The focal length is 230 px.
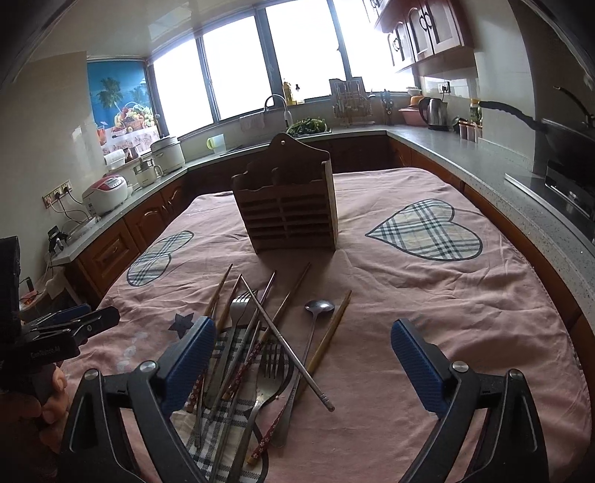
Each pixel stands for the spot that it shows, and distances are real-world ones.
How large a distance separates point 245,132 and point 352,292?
199.7 centimetres

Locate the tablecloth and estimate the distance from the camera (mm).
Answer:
(427,315), 212 mm

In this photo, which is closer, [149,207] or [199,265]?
[199,265]

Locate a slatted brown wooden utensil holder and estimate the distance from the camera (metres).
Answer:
[288,208], 0.338 metres

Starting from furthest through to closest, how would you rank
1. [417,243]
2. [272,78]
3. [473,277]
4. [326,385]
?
[272,78], [417,243], [473,277], [326,385]

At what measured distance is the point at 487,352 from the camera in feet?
0.505

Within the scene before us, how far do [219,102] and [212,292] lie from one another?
2.317m

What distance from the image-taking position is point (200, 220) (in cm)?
59.2

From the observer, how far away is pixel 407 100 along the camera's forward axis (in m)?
1.425

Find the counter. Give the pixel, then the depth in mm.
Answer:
(465, 148), 647 mm

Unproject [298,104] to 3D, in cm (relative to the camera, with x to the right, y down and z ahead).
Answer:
(-3.7, -126.7, 163.1)

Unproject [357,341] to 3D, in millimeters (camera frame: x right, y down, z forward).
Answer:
(57, 89, 219)

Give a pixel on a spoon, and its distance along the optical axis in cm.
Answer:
(319, 306), 26.4 cm

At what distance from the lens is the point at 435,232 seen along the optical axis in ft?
1.106

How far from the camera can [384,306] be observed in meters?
0.245

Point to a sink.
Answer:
[330, 131]

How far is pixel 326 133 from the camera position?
1339mm

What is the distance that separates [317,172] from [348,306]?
0.211 metres

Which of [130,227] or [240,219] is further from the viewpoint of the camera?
[130,227]

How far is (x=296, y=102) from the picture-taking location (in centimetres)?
165.4

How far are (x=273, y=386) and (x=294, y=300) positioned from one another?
11.7 centimetres

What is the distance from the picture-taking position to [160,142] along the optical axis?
4.703 feet
